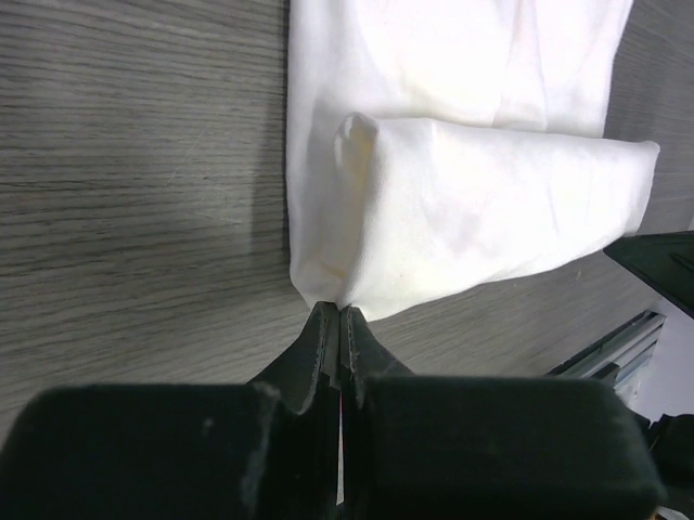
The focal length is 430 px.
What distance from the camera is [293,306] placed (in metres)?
0.171

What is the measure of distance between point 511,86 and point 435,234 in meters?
0.096

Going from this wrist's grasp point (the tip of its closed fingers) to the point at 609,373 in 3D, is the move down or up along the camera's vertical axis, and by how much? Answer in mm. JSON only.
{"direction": "down", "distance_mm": 117}

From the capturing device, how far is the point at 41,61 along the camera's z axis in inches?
3.87

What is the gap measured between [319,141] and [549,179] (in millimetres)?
117

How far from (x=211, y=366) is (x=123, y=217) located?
0.208ft

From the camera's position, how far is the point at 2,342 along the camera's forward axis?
0.111 meters

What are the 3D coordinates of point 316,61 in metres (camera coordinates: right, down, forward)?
(-0.010, -0.066, 0.139)

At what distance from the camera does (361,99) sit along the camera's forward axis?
15.1 centimetres

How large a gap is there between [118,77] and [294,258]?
0.079 meters

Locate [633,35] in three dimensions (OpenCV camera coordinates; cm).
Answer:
(19.7, -15.7, 29.1)

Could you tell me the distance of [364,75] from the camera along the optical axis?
0.150 metres

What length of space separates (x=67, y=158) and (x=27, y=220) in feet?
0.060

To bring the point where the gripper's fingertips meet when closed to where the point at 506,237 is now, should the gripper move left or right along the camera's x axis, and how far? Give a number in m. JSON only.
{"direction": "right", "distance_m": 0.074}

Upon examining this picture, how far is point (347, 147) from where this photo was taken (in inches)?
5.77

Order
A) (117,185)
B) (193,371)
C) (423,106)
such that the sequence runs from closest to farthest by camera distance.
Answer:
(117,185) < (193,371) < (423,106)

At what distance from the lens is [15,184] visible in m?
0.102

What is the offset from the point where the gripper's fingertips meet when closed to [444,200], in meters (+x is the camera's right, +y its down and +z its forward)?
(0.039, -0.041, 0.010)

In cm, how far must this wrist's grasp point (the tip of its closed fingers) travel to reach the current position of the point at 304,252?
2.7

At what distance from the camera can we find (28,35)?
0.314 ft

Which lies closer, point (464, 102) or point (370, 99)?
point (370, 99)

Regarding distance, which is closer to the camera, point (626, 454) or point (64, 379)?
point (626, 454)

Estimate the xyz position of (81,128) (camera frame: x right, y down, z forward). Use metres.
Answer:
(-0.068, -0.034, 0.107)

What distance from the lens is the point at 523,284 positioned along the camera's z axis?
0.300 meters

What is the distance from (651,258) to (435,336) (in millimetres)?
159

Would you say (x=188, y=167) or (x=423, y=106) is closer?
(x=188, y=167)

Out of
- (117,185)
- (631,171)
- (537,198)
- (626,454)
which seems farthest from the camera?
(631,171)
